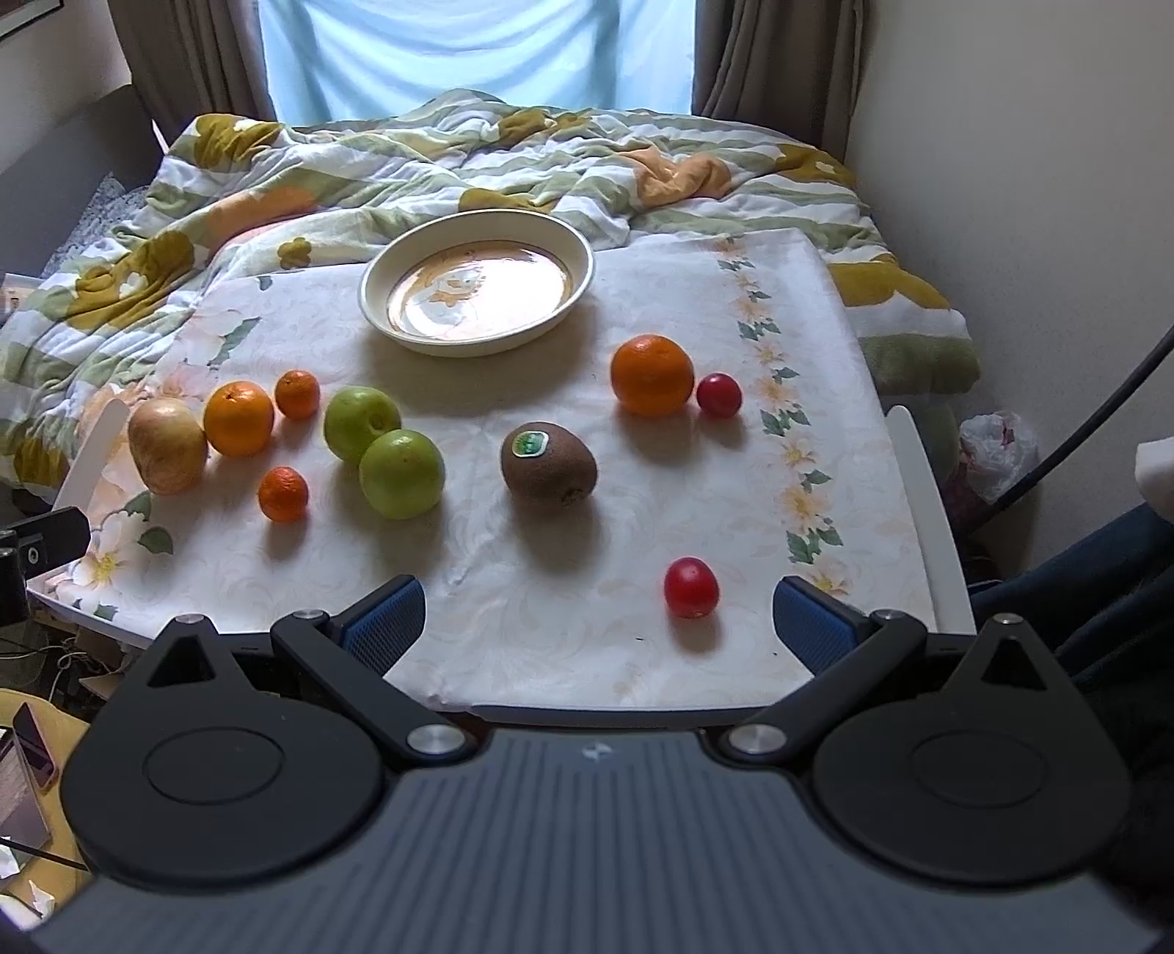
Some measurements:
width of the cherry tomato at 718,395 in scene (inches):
1.3
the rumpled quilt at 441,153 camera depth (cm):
101.2
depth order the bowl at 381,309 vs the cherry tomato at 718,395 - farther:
bowl
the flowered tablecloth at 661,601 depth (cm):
29.2
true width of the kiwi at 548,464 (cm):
5.2
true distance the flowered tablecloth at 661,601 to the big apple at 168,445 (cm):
33.7
